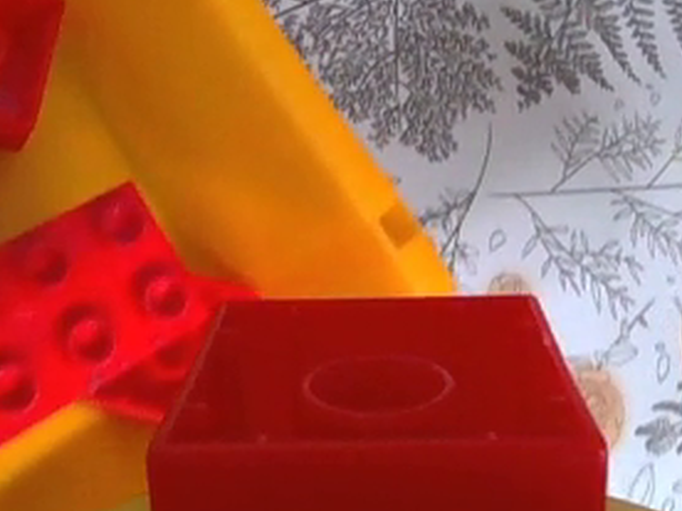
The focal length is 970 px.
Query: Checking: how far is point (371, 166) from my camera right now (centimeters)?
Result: around 18 centimeters
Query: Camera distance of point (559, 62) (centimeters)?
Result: around 31 centimeters
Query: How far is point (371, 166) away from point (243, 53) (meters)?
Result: around 0.03 meters
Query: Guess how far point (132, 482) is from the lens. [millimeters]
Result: around 221 millimeters
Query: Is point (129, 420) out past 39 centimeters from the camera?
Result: nope
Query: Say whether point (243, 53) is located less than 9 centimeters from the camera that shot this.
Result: nope
